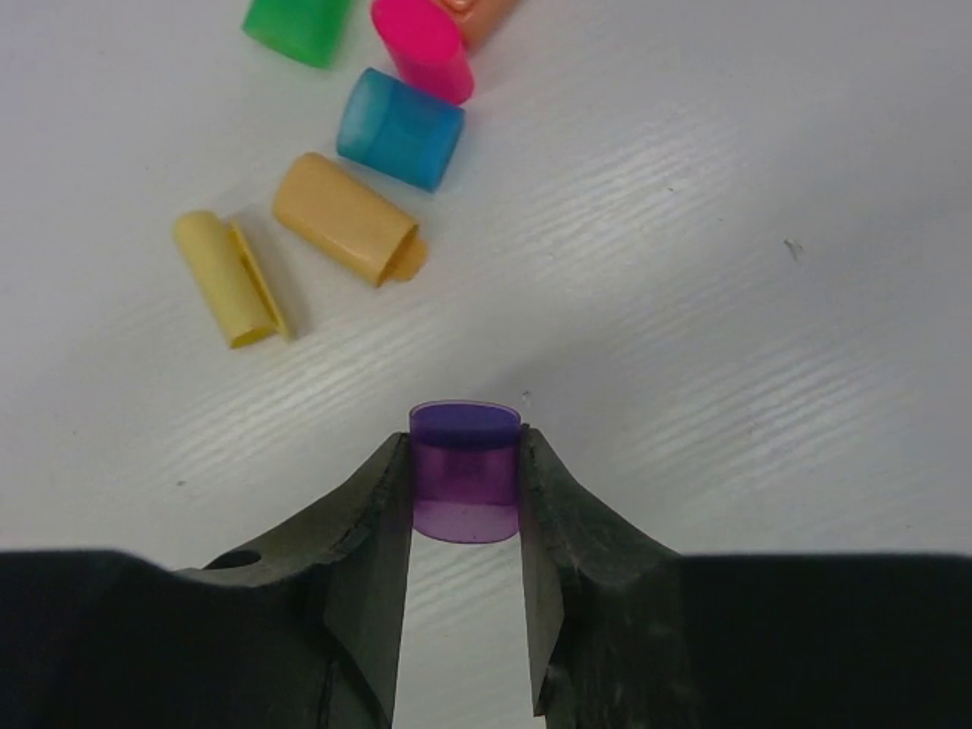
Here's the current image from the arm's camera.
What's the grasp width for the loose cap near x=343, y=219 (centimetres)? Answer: approx. 2.3 cm
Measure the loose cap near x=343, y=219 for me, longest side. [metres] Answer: approx. 0.046 m
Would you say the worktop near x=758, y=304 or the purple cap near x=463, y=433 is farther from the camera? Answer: the worktop
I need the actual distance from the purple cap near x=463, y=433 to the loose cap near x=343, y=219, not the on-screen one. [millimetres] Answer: approx. 78 mm
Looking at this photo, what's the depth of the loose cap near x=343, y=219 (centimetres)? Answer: approx. 17.1 cm
